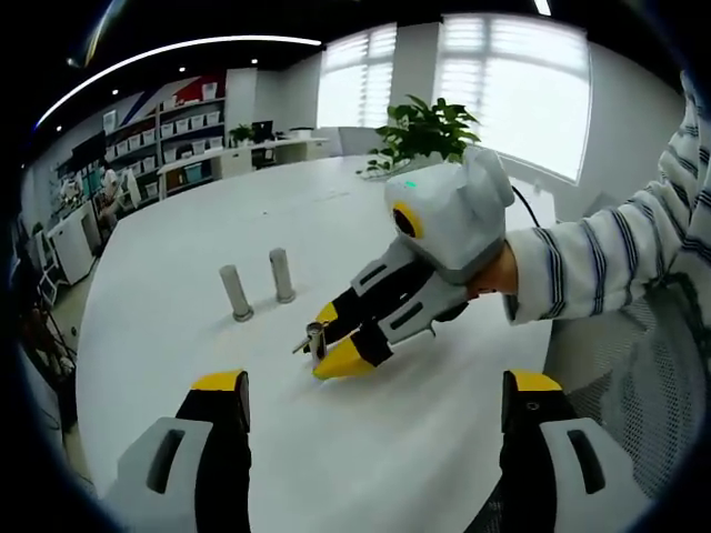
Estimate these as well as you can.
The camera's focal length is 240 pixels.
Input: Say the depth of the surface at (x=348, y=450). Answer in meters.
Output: Depth: 0.143m.
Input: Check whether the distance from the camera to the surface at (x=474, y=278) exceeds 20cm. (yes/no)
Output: no
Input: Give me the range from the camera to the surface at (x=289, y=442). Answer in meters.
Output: The depth is 0.141m.
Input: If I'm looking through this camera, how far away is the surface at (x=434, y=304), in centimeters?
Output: Close to 15.4cm.
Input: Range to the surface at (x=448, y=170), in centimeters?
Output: The surface at (x=448, y=170) sits about 13.2cm away.
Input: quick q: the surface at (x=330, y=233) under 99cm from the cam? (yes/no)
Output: yes
